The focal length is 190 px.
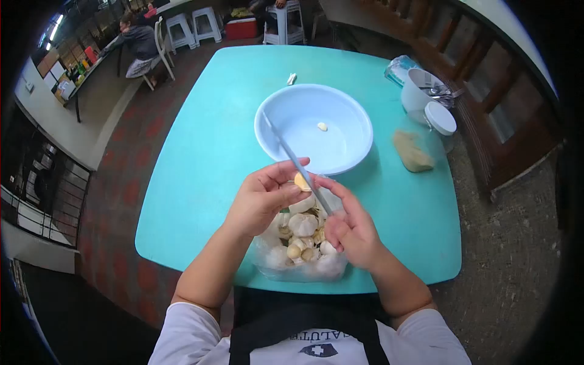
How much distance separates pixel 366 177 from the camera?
405 mm

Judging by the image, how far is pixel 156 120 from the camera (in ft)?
4.571

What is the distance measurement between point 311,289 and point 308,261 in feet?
0.278

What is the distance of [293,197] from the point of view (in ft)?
0.848

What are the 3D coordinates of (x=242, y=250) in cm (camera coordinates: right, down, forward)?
(-6.8, 9.7, 27.3)

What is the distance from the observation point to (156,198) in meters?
0.385

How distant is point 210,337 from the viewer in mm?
191

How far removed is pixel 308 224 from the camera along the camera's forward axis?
0.316m

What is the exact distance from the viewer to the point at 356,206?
0.745ft

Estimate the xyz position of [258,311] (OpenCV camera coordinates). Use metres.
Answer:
(-0.066, 0.297, 0.374)

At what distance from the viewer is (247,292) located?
1.325 feet

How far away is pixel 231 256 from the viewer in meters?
0.258

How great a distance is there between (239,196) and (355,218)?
15.5 centimetres

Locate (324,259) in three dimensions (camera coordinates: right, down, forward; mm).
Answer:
(64, 119, 290)

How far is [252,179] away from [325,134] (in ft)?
0.953
